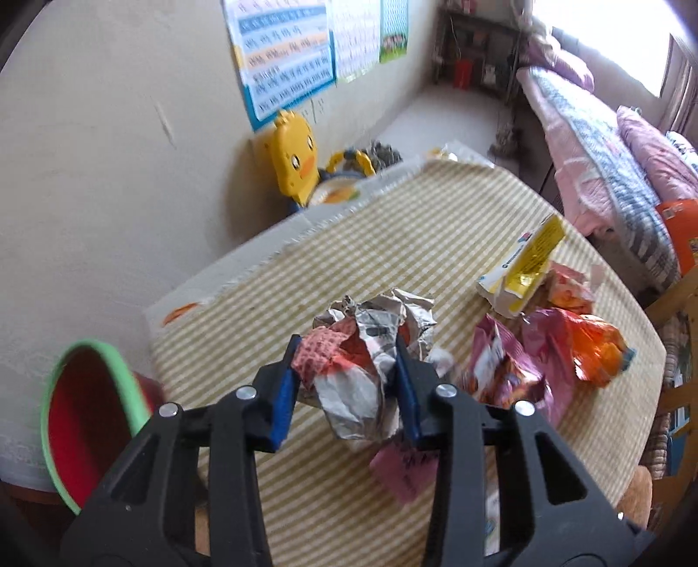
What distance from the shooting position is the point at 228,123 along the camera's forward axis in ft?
1.516

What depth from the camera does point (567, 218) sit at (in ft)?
1.336

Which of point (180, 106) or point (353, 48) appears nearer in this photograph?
point (180, 106)

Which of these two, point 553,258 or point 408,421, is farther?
point 553,258

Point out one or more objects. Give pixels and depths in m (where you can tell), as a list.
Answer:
- crumpled paper wad [367,349]: 0.101 m
- striped tabletop [393,236]: 0.288 m
- pink slip [404,473]: 0.153 m
- orange wrapper [598,349]
- torn yellow carton [524,271]: 0.211 m

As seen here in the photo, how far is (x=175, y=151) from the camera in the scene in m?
0.379

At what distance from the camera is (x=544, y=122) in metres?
0.654

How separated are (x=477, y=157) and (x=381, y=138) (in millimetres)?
963

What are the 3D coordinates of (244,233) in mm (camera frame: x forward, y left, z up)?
(672, 271, 108)

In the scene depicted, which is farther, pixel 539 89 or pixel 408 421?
pixel 539 89

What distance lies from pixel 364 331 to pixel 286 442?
0.146 meters

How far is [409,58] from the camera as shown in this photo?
1153 millimetres

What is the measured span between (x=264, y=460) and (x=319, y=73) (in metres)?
0.867

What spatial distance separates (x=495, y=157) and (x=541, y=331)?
1266 millimetres

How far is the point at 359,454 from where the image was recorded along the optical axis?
177mm

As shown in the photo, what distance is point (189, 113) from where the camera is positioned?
36.5 centimetres

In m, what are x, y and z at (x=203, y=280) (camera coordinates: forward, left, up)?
(0.267, 0.159, -0.007)

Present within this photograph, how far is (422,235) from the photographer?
288mm
